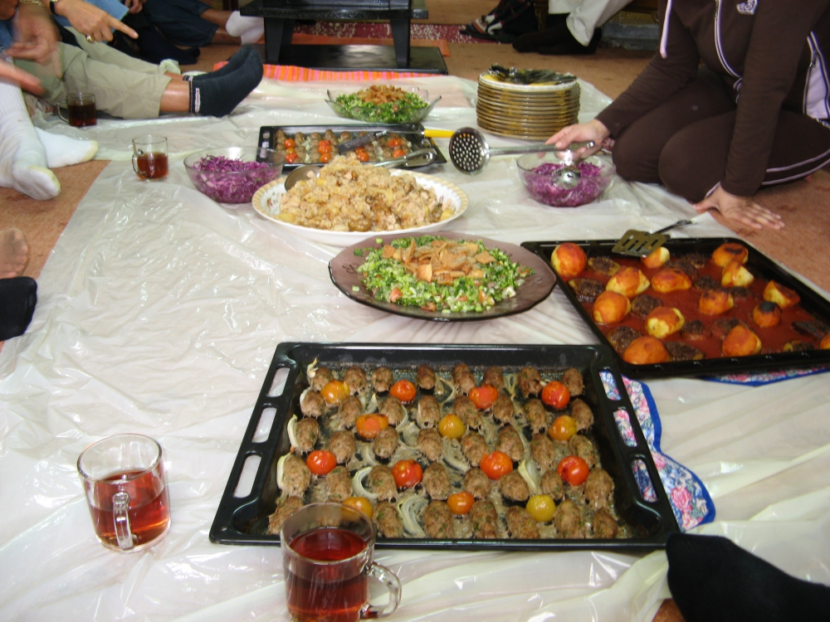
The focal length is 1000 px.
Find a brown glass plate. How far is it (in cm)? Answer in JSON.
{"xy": [503, 308], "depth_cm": 145.1}
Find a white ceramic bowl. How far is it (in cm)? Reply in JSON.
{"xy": [348, 239], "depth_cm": 167.5}
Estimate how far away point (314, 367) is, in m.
1.332
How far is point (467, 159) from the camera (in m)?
2.099
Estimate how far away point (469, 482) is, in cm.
119.0
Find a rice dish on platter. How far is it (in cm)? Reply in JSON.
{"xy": [363, 199], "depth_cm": 172.2}
